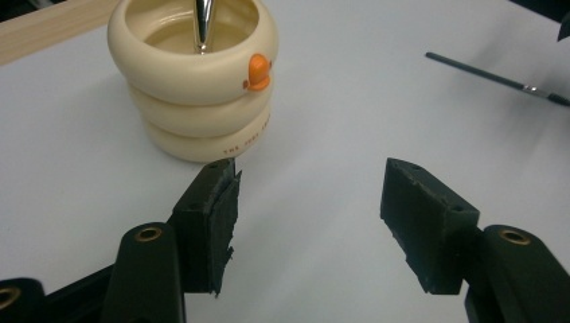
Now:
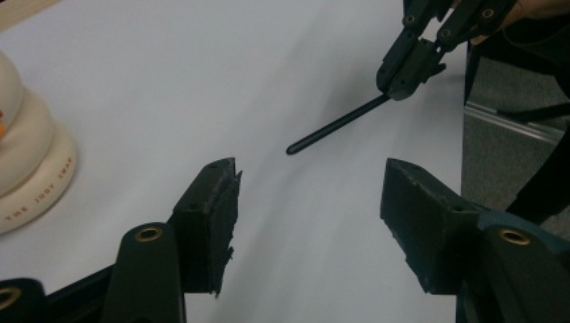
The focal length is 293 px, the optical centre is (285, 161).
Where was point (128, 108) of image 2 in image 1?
[305, 80]
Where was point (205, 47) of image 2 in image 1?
[374, 40]
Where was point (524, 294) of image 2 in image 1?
on the gripper
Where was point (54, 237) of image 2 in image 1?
[244, 178]
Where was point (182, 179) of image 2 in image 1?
[350, 160]
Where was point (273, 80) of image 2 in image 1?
[436, 89]
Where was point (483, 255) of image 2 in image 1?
on the gripper
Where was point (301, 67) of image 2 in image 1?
[464, 84]
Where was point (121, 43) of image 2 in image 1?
[300, 18]
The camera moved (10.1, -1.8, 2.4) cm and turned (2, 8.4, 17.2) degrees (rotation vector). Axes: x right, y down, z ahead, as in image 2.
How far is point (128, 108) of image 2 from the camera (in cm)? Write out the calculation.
Same point in image 1: (305, 80)
Lens distortion: small
Corrected for the turn = (305, 80) rotated by (-2, -8.4, -17.2) degrees = (239, 94)
Parallax in x = 239 - 128 = 111 px
Pixels from centre = 239 - 285 = -46 px
Depth = (focal length * move right - pixels from centre * move ahead) / parallax = (293 * 10.1 - (-46) * 2.4) / 111 = (2959.3 - (-110.4)) / 111 = 3069.7 / 111 = 27.7 cm
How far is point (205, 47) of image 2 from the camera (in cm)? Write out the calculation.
Same point in image 1: (374, 40)
Lens distortion: small
Corrected for the turn = (374, 40) rotated by (-2, -8.4, -17.2) degrees = (292, 41)
Parallax in x = 292 - 205 = 87 px
Pixels from centre = 292 - 285 = 7 px
Depth = (focal length * move right - pixels from centre * move ahead) / parallax = (293 * 10.1 - 7 * 2.4) / 87 = (2959.3 - 16.8) / 87 = 2942.5 / 87 = 33.8 cm
